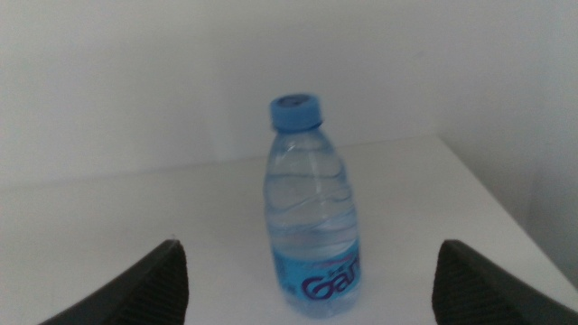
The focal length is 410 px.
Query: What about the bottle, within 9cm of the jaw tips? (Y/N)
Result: N
